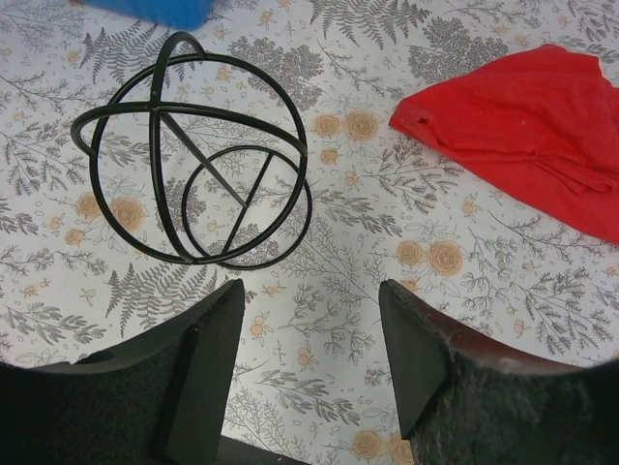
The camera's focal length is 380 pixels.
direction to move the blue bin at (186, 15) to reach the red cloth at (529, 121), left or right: right
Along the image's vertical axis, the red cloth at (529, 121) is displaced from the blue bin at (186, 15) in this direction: down.
